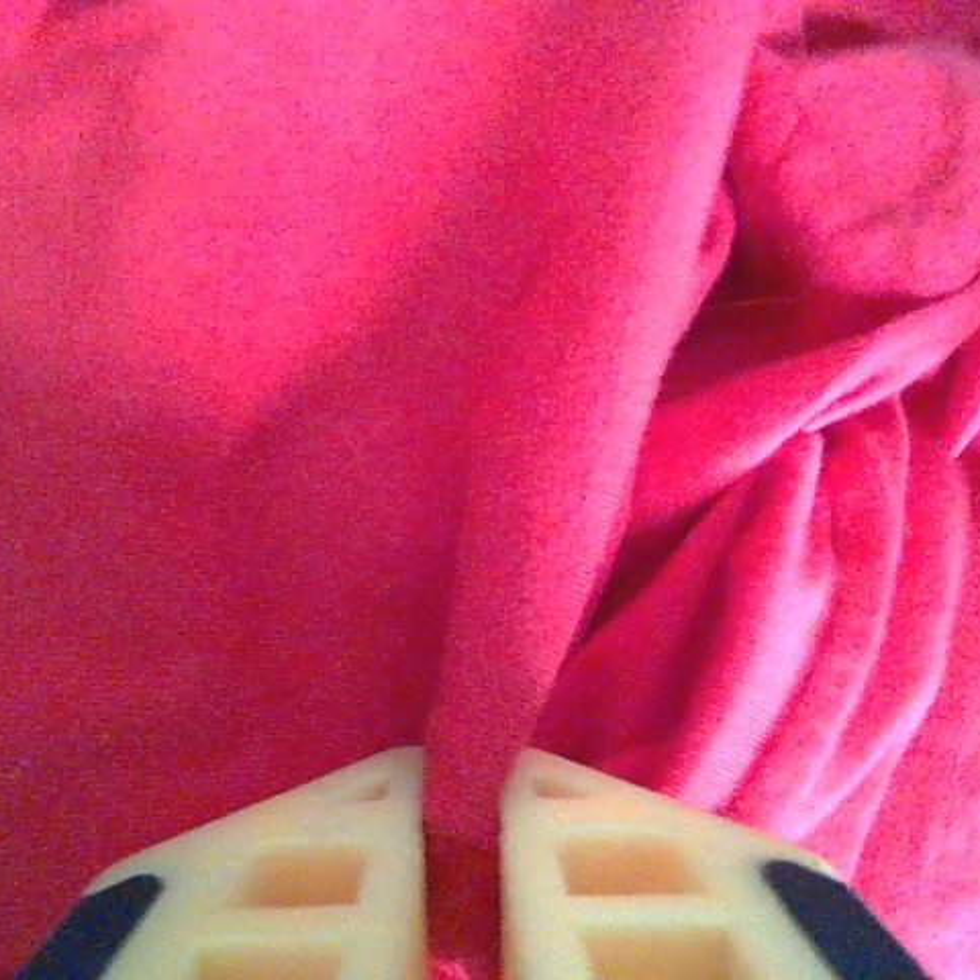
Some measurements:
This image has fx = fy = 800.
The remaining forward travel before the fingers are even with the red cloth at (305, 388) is 1.6 in.
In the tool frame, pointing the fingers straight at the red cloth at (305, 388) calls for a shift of 0.9 in to the left and 1.4 in up.
